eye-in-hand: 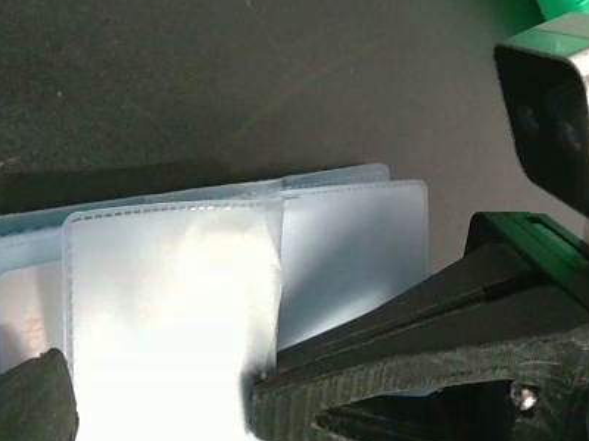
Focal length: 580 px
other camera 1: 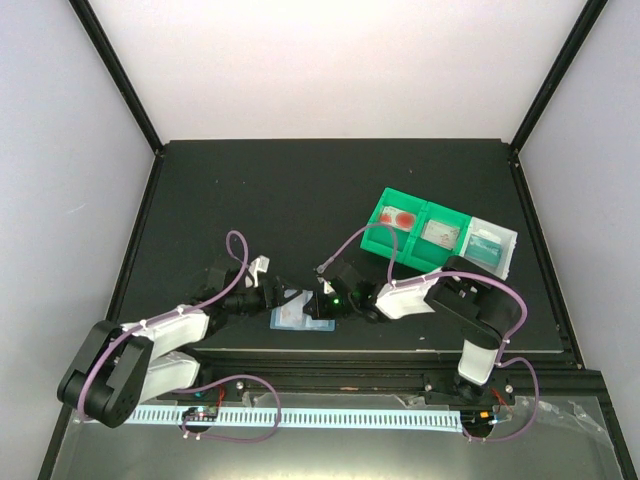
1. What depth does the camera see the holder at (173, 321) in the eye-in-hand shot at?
119 millimeters.
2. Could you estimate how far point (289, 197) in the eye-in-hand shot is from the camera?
146 millimeters.
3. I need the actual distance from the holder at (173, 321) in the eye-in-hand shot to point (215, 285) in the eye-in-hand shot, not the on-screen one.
12 millimeters.
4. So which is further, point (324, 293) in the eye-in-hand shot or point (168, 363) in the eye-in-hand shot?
Point (324, 293) in the eye-in-hand shot.
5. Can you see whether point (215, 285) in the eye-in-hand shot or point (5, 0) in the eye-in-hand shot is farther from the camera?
Point (215, 285) in the eye-in-hand shot.
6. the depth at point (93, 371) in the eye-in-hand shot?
109 millimeters.
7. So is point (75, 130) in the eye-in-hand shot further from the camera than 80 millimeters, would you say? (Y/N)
Y.
